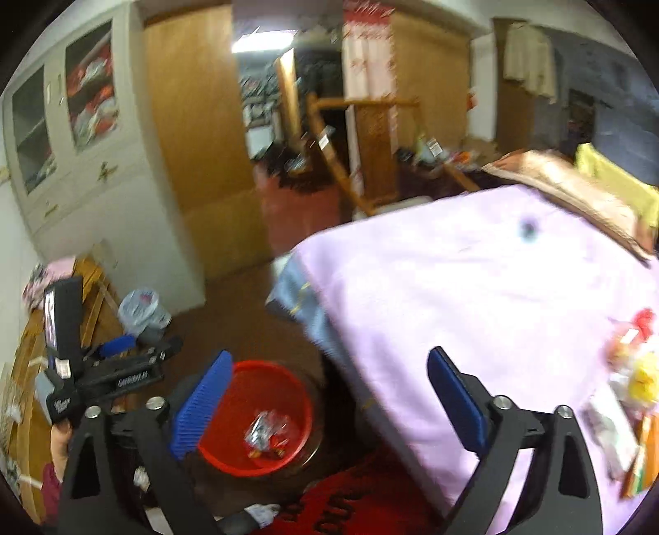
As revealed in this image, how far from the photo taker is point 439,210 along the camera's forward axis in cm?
40.5

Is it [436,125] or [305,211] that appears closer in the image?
[436,125]

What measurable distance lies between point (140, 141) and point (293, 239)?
4.814 ft

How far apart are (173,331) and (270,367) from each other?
3.656ft

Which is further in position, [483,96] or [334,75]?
[334,75]

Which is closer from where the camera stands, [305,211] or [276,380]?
[276,380]

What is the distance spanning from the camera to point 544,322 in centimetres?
21.4

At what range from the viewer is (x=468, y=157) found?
1.79 meters

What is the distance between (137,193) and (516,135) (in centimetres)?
285.9

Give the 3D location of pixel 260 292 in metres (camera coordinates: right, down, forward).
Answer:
(-0.412, 0.070, 1.445)

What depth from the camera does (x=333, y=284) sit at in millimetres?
270

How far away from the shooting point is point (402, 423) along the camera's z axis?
6.50 inches

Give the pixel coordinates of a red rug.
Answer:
(354, 502)

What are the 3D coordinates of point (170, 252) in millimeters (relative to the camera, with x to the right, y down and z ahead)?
(-826, -146, 1112)

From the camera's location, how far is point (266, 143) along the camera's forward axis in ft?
13.42

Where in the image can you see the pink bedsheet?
(473, 280)

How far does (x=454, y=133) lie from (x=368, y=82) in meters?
1.13

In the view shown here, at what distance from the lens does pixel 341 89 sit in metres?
3.08

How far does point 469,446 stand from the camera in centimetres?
6.4

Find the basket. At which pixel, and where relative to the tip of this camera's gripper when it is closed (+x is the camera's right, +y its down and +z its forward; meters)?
(263, 415), offset (-0.139, 0.241, 0.326)
